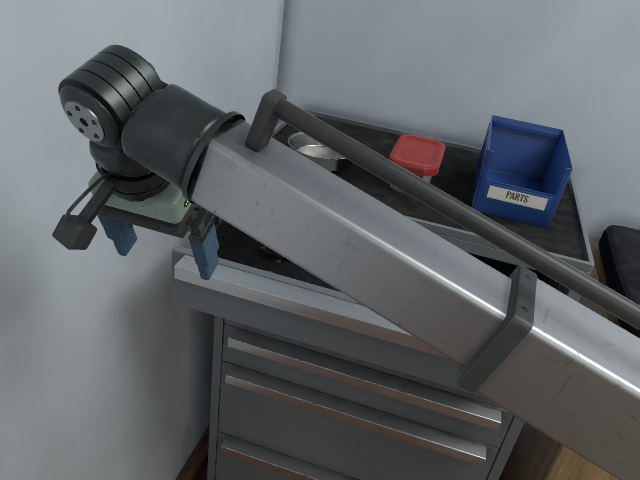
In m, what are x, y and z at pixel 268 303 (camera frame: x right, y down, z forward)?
(-0.076, 0.094, 0.850)

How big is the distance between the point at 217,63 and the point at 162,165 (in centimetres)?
72.1

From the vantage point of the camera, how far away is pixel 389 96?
4.611 feet

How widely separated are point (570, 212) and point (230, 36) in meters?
0.764

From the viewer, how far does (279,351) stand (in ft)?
3.979

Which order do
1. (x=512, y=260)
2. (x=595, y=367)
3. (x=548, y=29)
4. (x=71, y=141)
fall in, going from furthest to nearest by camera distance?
(x=548, y=29), (x=512, y=260), (x=71, y=141), (x=595, y=367)

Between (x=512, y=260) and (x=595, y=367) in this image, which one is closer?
(x=595, y=367)

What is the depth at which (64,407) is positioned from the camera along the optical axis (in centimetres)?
89.8

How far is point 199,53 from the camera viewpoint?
1.026 meters

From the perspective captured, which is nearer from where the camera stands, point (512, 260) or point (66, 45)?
point (66, 45)

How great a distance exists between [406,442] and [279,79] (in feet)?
3.052

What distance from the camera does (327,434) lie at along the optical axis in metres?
1.326

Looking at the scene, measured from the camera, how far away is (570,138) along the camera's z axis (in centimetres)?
132.9

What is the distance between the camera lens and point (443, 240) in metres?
0.455

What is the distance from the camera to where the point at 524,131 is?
121.6 cm

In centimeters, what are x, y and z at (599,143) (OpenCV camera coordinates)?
(64.3, -22.2, 131.6)

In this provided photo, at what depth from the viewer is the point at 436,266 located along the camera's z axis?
0.421 m

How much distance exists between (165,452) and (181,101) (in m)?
1.155

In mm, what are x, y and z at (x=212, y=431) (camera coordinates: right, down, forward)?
(-271, 482, 1440)

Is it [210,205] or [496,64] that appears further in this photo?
[496,64]

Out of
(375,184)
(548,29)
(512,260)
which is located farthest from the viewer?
(548,29)

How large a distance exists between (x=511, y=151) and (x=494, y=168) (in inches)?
2.04

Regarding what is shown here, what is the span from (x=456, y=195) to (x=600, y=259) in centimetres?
44.5
